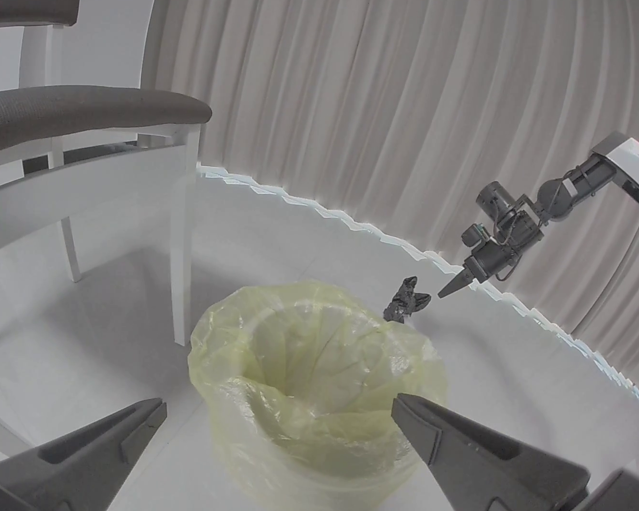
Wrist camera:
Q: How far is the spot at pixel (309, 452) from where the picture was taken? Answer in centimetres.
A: 14.7
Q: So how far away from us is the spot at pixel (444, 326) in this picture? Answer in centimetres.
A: 85.6
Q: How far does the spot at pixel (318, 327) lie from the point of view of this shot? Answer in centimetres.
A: 32.5
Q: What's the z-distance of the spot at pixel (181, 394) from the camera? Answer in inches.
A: 14.0
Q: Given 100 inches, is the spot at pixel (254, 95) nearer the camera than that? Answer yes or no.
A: Yes.
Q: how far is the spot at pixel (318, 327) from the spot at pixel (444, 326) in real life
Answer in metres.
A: 0.721
